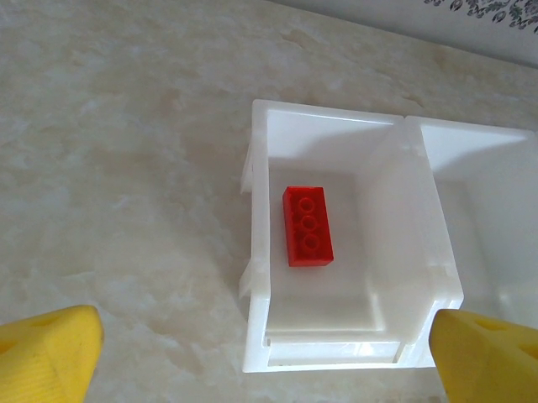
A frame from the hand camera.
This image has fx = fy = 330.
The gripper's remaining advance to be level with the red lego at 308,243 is 6.0 in.
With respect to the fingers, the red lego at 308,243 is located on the right.
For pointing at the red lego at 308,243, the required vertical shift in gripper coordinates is down.
